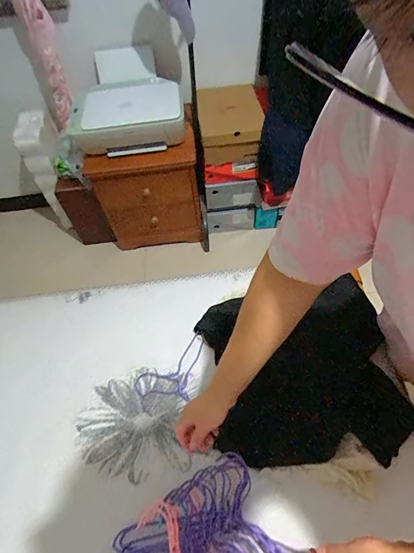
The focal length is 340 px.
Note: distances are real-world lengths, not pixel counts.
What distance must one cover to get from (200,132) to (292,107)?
351 mm

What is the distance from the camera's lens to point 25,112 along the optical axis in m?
1.28

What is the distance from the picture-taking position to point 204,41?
105.5 centimetres

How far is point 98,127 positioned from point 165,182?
0.29 meters

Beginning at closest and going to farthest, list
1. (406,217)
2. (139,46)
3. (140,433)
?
(406,217) < (140,433) < (139,46)

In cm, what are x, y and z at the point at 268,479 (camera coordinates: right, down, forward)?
(12.1, 39.7, 66.8)

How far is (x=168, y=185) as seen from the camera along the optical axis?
131.2cm

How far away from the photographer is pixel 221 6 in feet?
3.40

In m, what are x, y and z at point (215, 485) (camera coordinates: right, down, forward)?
(0.016, 0.405, 0.659)

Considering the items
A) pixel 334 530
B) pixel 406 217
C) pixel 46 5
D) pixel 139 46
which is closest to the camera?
pixel 406 217

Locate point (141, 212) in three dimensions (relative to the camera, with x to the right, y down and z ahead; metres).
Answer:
(-0.255, -0.250, 1.329)

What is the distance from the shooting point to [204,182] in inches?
54.68

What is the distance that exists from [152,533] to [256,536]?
196mm

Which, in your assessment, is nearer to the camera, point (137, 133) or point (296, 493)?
point (296, 493)

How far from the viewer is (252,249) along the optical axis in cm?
164.8

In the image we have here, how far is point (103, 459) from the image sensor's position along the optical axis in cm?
73.4

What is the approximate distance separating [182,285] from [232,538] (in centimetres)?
57.5

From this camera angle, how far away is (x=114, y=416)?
2.580 feet

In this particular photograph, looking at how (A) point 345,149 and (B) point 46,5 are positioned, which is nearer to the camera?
(A) point 345,149

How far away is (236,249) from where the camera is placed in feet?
5.37

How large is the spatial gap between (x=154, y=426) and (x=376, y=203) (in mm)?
670
